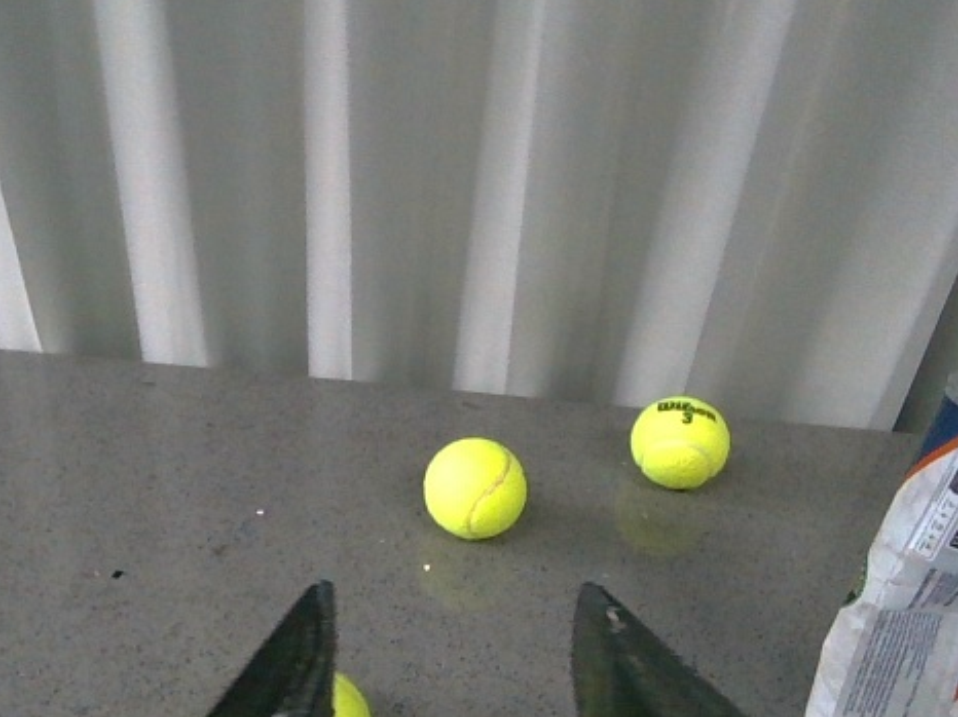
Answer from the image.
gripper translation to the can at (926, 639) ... right by 0.21 m, down by 0.16 m, forward by 0.16 m
